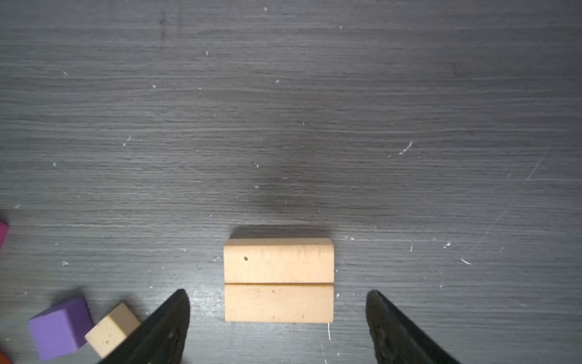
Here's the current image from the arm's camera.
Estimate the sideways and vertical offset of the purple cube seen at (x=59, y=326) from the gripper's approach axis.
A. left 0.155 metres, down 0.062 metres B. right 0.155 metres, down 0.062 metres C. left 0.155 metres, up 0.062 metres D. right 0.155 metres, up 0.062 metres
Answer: A. left 0.155 metres, down 0.062 metres
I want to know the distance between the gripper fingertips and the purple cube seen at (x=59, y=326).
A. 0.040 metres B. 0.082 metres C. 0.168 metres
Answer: C. 0.168 metres
